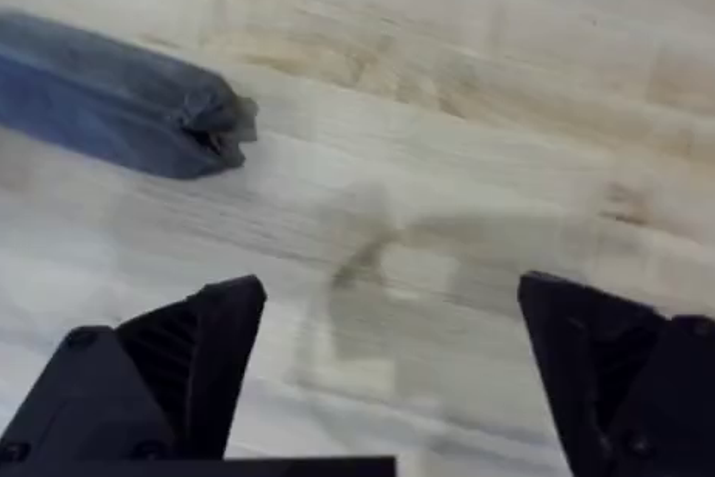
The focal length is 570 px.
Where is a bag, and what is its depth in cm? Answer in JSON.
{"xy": [73, 87], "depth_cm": 33.7}
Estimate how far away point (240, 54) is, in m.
0.425
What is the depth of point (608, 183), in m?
0.426
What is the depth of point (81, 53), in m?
0.347
